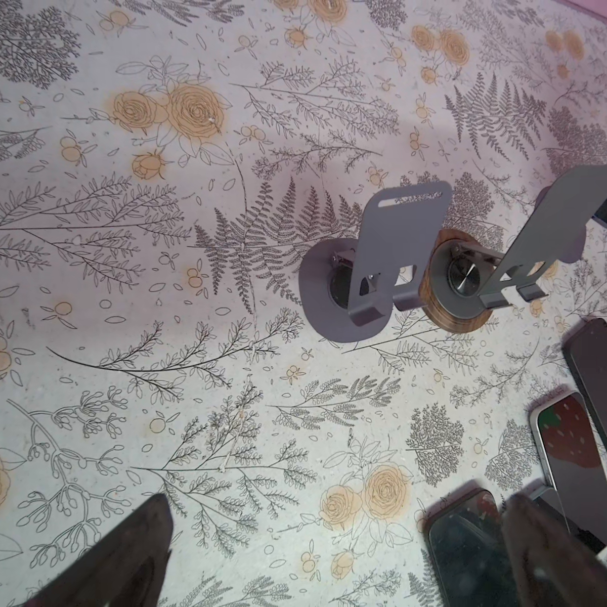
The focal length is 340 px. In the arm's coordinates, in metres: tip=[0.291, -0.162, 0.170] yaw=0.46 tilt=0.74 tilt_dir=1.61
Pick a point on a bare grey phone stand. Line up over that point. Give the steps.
Bare grey phone stand: at (329, 268)
Where the gripper would land: (257, 439)
Gap right in the image ~ 0.052 m
Gap up in the image ~ 0.125 m
Image right, in the arm's axes = (cos(yaw), sin(yaw)) = (cos(0.46), sin(0.46)) = (0.896, 0.444)
Image up, in the arm's axes = (-sin(yaw), cos(yaw)) = (-0.444, 0.896)
Move = gap right * image right + gap up * image up = 0.052 * (0.896, 0.444) + 0.125 * (-0.444, 0.896) = (-0.009, 0.135) m
Goal = tip + move = (0.291, -0.162) + (-0.009, 0.135) = (0.282, -0.027) m
Distance to move = sqrt((-0.009)**2 + 0.135**2) = 0.135 m
Already lined up (within 0.02 m)? 0.135 >= 0.02, so no
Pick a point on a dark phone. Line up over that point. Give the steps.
Dark phone: at (578, 502)
Where the gripper would land: (257, 439)
Gap right in the image ~ 0.311 m
Gap up in the image ~ -0.069 m
Image right, in the arm's axes = (cos(yaw), sin(yaw)) = (cos(0.46), sin(0.46)) = (0.896, 0.444)
Image up, in the arm's axes = (-sin(yaw), cos(yaw)) = (-0.444, 0.896)
Move = gap right * image right + gap up * image up = 0.311 * (0.896, 0.444) + (-0.069) * (-0.444, 0.896) = (0.309, 0.076) m
Goal = tip + move = (0.291, -0.162) + (0.309, 0.076) = (0.600, -0.086) m
Distance to move = sqrt(0.309**2 + 0.076**2) = 0.318 m
Already lined up (within 0.02 m)? 0.318 >= 0.02, so no
